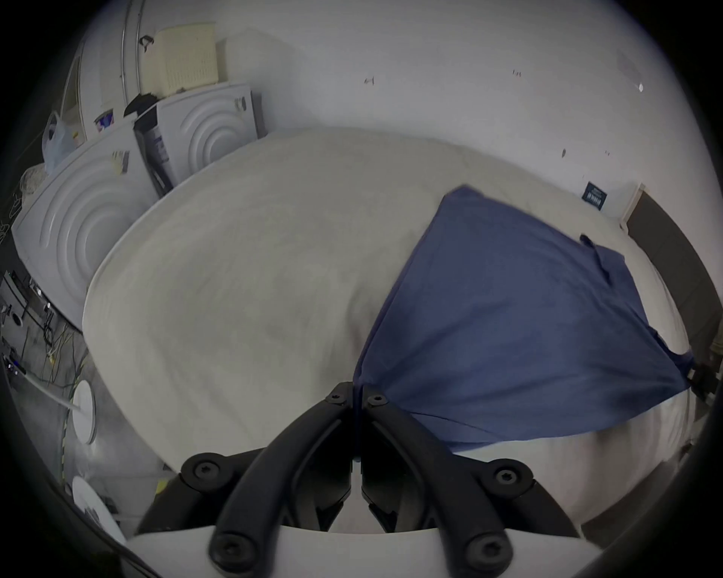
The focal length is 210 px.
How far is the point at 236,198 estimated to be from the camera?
0.360 metres

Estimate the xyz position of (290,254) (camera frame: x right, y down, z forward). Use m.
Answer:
(-0.090, -0.046, 0.260)

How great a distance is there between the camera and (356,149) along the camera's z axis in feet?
1.766

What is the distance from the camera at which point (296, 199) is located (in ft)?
1.124

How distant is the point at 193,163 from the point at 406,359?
1011 millimetres

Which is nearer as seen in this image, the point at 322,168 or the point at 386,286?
the point at 386,286

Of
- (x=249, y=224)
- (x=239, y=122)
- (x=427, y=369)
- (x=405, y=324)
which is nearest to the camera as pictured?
(x=427, y=369)

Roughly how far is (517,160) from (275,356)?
3.912 feet

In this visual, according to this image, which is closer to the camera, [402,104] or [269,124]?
[402,104]

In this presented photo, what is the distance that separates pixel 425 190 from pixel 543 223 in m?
0.259

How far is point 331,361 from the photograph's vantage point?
180 mm

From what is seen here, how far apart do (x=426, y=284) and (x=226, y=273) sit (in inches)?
9.54

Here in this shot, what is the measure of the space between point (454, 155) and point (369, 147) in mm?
293

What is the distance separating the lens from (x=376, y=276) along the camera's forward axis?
0.787ft

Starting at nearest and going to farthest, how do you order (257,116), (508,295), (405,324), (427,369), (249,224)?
1. (427,369)
2. (405,324)
3. (508,295)
4. (249,224)
5. (257,116)

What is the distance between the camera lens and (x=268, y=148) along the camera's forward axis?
0.580 metres

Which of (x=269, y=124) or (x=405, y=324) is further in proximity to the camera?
(x=269, y=124)

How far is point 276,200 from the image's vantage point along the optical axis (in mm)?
344

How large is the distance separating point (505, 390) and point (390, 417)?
149 mm

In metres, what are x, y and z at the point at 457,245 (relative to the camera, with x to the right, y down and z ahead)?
(0.125, -0.059, 0.260)

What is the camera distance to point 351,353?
18.5 cm

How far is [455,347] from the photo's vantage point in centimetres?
17.5

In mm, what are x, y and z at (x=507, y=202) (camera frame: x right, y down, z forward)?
(333, -202, 392)
